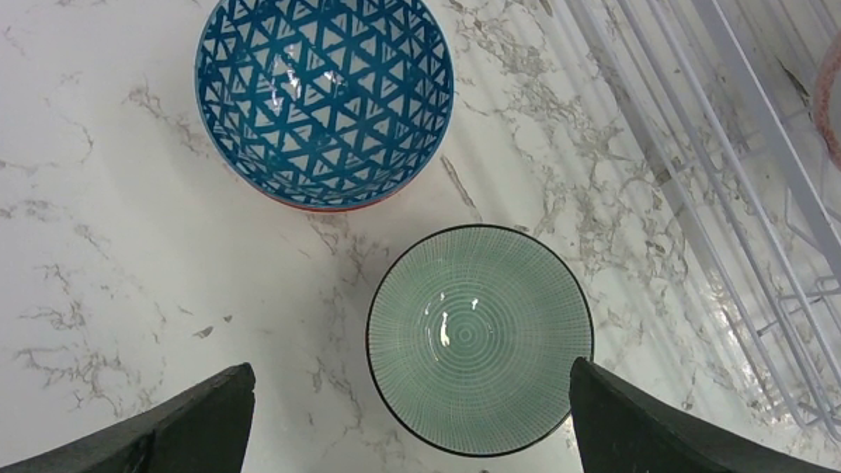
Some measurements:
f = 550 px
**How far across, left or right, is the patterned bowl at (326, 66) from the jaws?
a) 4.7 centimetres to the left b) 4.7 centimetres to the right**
a

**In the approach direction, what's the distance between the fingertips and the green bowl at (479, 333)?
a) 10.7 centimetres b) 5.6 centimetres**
a

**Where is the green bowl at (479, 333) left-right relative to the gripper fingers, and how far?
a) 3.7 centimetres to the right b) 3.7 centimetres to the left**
a

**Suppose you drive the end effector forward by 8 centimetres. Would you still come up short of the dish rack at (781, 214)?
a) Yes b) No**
a

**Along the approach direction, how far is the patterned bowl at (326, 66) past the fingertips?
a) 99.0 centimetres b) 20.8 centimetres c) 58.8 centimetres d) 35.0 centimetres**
b

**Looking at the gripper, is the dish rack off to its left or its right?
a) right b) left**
a

